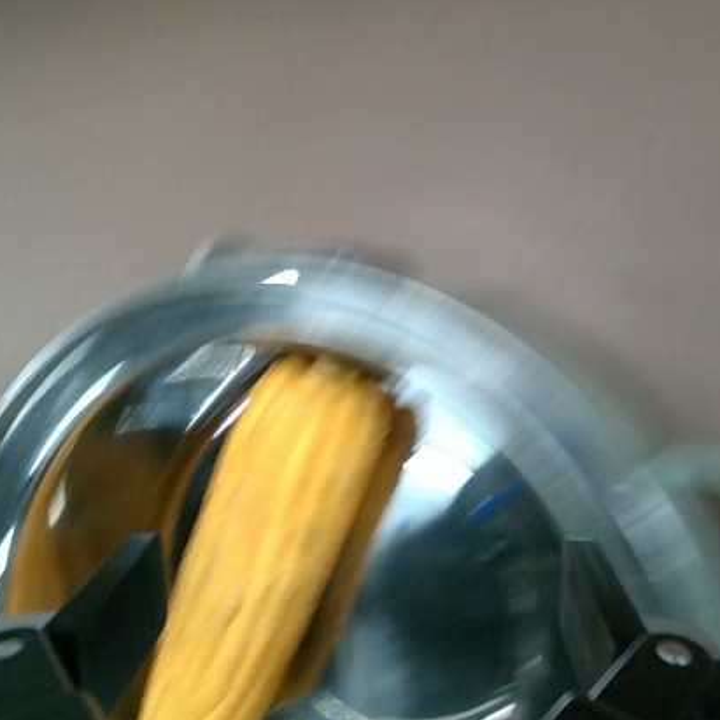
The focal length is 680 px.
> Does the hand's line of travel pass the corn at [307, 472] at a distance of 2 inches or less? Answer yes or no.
Yes
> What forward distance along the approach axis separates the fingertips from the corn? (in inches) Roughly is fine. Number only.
1
